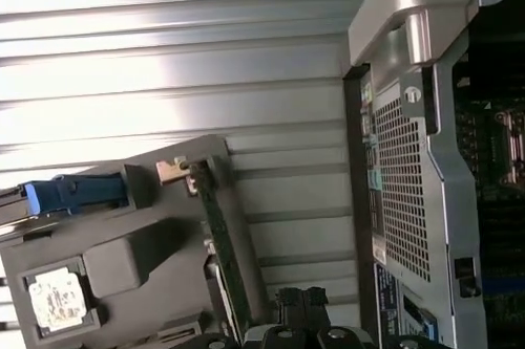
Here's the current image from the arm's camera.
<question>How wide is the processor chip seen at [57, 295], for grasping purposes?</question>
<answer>4.5 centimeters</answer>
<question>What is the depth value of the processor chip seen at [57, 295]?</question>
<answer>34.6 centimeters</answer>
